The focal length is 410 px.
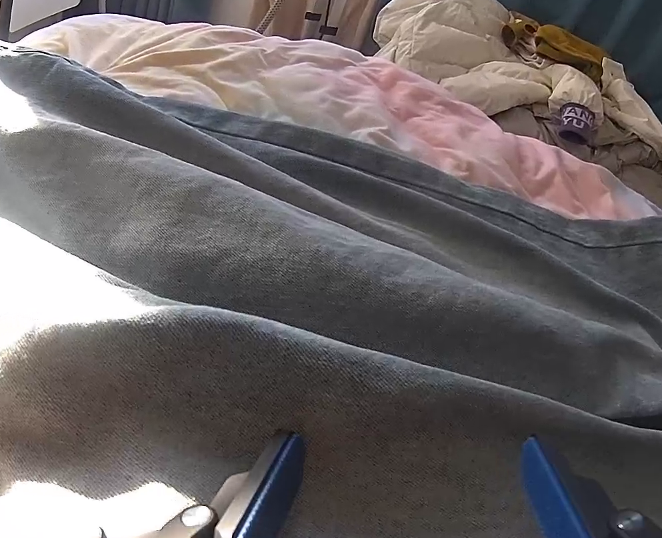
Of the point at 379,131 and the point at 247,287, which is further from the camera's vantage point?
the point at 379,131

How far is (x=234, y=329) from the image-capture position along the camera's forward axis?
11.5cm

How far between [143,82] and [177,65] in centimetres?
4.5

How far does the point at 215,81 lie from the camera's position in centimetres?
32.8

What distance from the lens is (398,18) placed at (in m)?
0.857

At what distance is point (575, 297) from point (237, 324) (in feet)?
0.718

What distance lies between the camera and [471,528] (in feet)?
0.355

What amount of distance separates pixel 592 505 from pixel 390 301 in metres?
0.116

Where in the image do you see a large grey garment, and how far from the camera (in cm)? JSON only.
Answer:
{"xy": [345, 290], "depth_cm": 16.9}

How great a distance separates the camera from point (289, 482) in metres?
0.096

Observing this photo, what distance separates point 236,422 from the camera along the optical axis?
111 mm

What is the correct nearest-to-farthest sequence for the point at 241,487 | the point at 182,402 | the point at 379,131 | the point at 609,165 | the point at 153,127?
the point at 241,487 < the point at 182,402 < the point at 153,127 < the point at 379,131 < the point at 609,165

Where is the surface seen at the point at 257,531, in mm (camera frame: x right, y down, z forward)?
(-18, 55, 74)

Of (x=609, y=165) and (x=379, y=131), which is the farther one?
(x=609, y=165)

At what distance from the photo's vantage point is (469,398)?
0.125m

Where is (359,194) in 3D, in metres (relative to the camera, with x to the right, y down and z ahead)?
(0.017, -0.047, 0.255)

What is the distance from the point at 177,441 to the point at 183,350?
0.026m

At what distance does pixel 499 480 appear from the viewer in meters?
0.119
